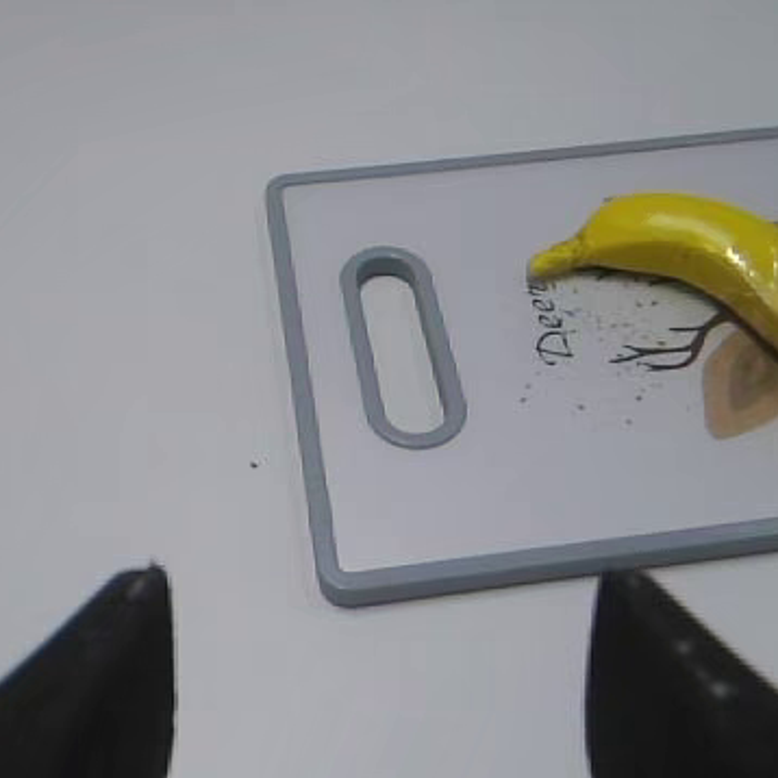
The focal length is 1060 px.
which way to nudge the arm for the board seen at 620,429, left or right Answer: right
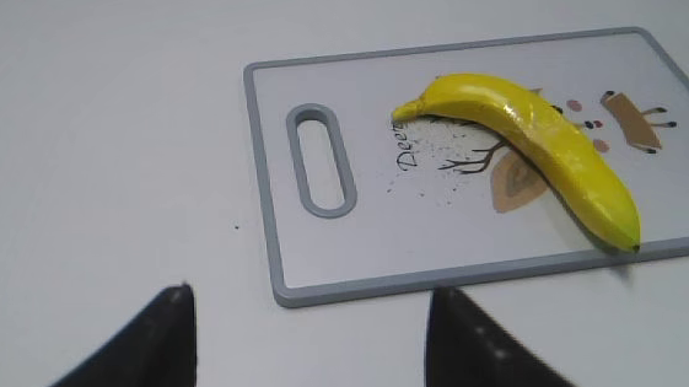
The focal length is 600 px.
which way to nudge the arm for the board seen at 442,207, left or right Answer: right
